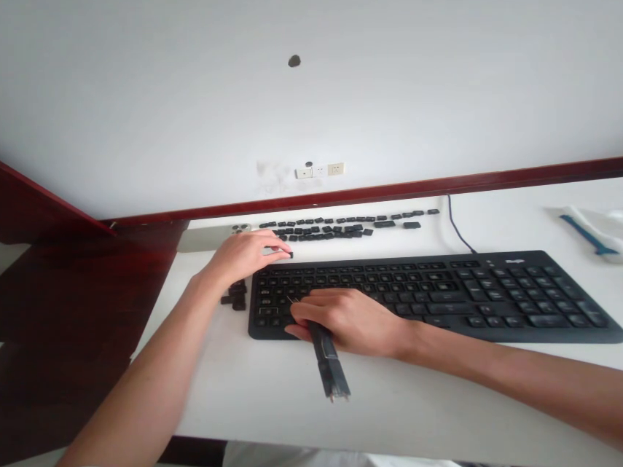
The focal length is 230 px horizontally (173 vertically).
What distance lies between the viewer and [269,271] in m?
0.382

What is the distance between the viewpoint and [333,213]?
485 mm

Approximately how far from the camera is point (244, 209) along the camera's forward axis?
1568 mm

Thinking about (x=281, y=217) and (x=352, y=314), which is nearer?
(x=352, y=314)

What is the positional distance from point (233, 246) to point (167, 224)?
1.494m

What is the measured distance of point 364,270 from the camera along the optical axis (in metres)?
0.378

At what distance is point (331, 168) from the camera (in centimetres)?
128.1

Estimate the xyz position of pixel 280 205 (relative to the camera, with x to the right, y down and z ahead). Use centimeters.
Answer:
(-23.2, -26.9, 159.6)

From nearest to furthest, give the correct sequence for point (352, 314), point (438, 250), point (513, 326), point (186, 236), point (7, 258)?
1. point (352, 314)
2. point (513, 326)
3. point (438, 250)
4. point (186, 236)
5. point (7, 258)

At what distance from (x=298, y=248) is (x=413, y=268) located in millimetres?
186

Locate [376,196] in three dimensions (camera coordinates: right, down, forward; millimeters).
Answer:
(388, -308, 1506)

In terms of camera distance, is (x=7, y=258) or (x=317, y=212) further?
(x=7, y=258)

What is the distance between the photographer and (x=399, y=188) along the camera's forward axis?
4.654 ft

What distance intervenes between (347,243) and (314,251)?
0.062 meters

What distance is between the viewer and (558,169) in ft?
4.807

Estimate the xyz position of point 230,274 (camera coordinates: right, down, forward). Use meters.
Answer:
(-0.115, 0.077, 0.303)

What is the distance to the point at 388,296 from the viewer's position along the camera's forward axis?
34.1 centimetres

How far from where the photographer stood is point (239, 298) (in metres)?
0.355

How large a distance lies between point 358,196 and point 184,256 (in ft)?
4.163

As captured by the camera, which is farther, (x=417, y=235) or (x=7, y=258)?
(x=7, y=258)

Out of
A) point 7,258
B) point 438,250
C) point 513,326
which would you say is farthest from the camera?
point 7,258

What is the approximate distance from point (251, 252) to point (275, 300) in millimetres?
109

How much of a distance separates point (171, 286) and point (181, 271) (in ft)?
0.129
